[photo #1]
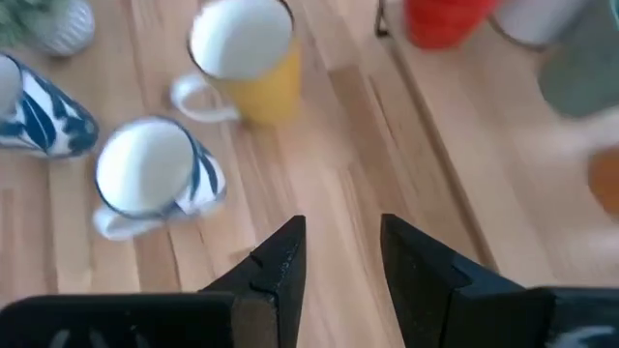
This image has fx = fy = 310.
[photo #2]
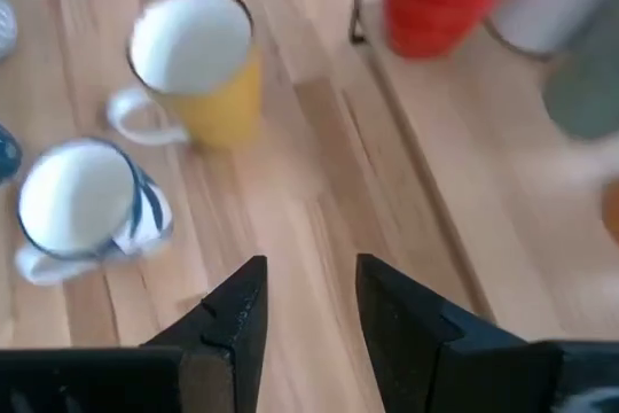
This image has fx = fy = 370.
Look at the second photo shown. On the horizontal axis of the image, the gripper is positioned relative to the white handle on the right.
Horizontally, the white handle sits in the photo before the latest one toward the left.
